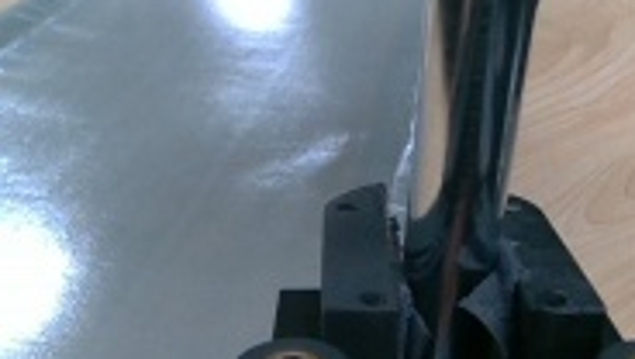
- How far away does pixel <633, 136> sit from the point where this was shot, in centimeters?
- about 35.3 cm
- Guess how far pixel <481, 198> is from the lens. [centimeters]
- about 8.4 cm
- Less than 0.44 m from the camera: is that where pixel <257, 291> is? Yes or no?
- yes
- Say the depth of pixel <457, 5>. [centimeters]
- about 7.7 cm
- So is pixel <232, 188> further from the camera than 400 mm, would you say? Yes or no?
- no
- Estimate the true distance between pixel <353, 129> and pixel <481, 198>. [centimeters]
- about 26.8 cm
